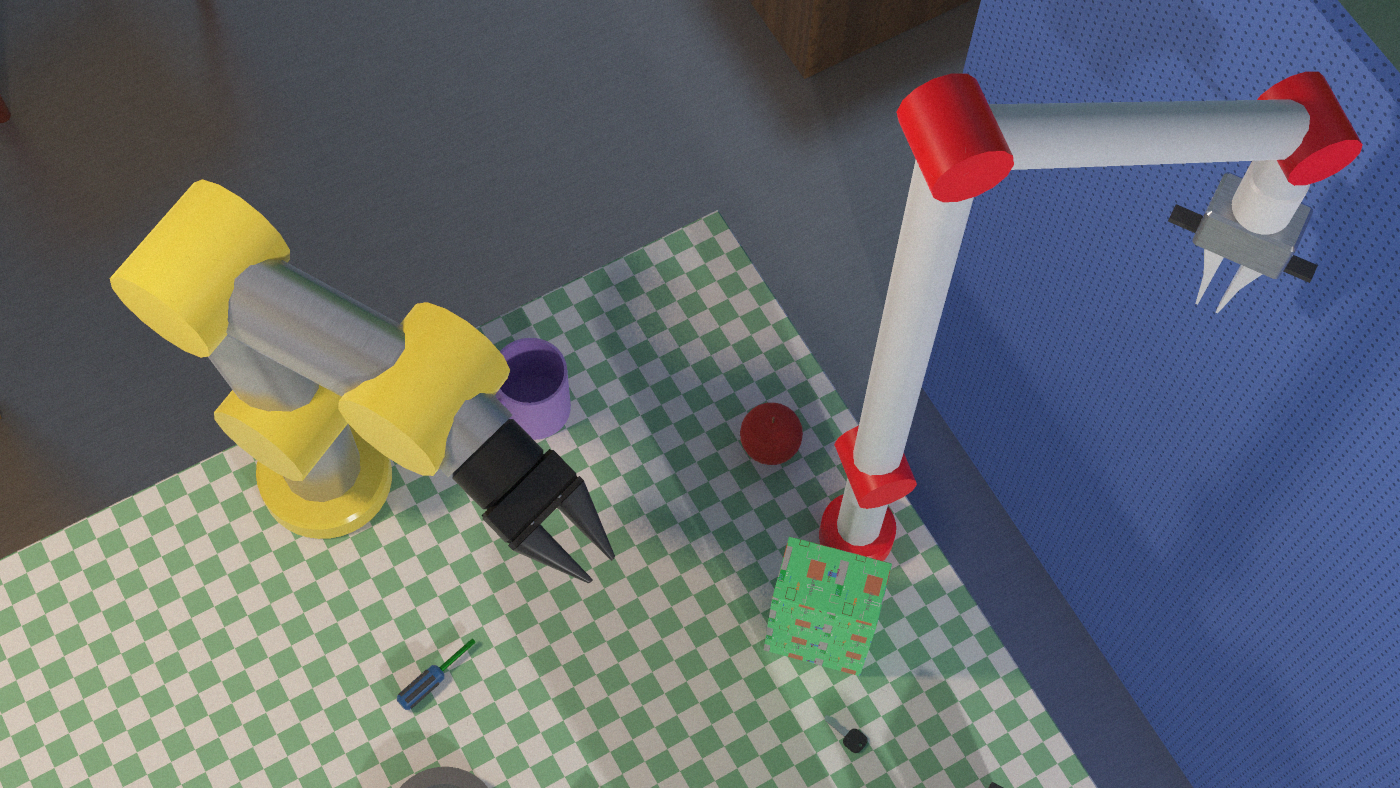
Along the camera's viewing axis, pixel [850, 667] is 1.91m out.
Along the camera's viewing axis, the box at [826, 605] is 1.78m out.
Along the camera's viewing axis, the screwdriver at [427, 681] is 1.89m out.
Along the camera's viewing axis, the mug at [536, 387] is 2.05m out.
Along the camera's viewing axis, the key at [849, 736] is 1.90m out.
